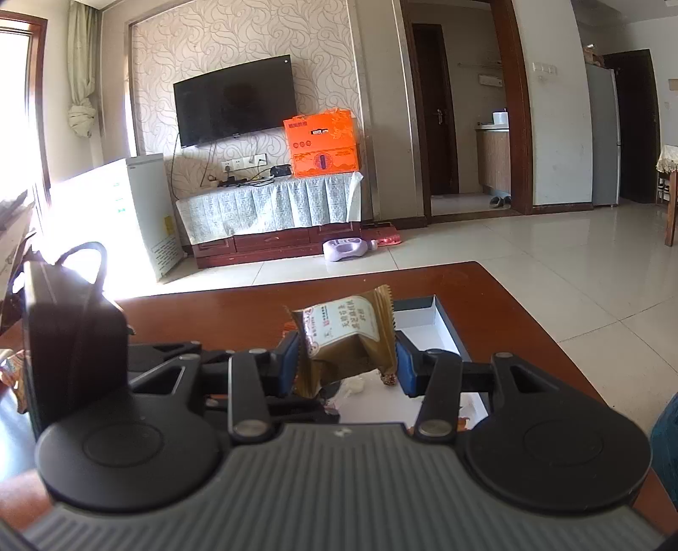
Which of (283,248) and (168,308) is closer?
(168,308)

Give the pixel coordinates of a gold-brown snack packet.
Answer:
(345, 335)

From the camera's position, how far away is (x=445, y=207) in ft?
9.74

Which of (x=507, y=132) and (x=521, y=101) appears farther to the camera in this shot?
(x=507, y=132)

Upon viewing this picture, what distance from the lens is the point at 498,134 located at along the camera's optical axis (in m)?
2.88

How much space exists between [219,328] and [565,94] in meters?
3.25

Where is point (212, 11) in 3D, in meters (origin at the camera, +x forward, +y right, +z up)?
(1.831, -1.112, 2.115)

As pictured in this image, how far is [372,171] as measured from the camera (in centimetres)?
237.7

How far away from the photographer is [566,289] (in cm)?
130.6

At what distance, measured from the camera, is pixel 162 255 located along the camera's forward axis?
6.914 ft

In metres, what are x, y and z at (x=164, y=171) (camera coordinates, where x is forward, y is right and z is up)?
(2.209, -1.484, 0.756)

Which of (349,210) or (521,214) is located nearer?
(349,210)

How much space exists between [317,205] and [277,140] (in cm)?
72.5

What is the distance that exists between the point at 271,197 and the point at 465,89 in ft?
9.31

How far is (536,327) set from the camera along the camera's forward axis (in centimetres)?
35.7

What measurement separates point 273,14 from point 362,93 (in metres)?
1.03

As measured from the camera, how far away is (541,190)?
8.005ft

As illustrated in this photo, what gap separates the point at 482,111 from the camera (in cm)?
330.5
